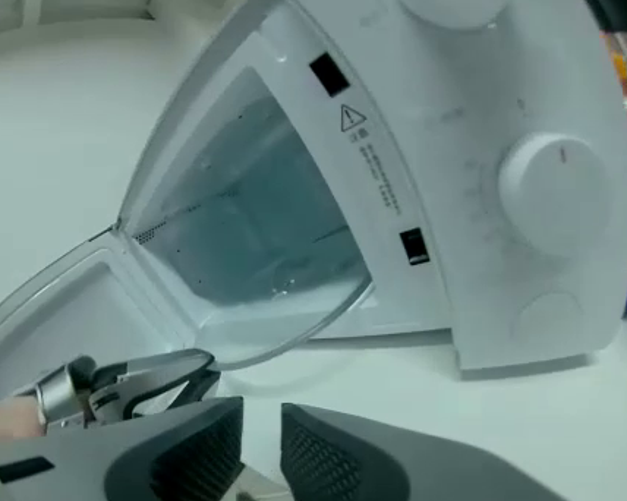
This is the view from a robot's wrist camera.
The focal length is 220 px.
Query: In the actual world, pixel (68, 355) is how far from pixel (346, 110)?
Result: 0.375 meters
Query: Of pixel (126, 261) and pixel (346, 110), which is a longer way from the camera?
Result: pixel (126, 261)
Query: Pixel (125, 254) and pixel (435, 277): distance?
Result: 0.359 meters
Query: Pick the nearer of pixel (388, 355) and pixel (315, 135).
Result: pixel (315, 135)
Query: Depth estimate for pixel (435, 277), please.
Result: 0.131 meters
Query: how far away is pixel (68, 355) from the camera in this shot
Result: 0.151 meters
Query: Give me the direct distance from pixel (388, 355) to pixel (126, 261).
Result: 0.344 meters
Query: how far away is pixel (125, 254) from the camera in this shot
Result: 0.248 meters
